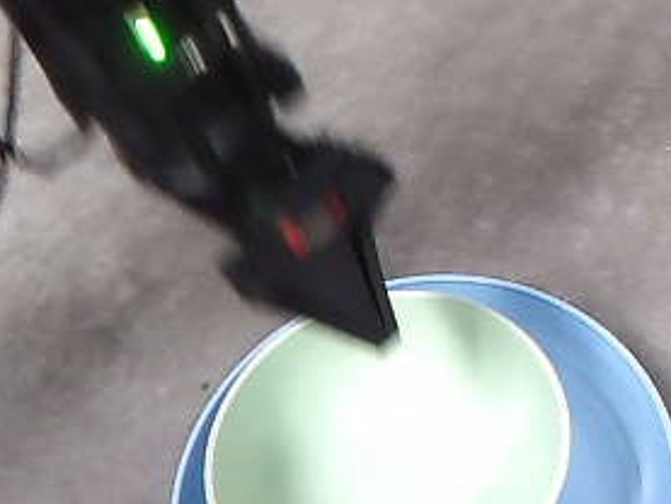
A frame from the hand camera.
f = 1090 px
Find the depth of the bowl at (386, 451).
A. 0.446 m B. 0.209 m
A
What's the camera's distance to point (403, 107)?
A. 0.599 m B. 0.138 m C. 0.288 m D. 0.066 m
A
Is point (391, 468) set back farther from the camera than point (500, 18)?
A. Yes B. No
B
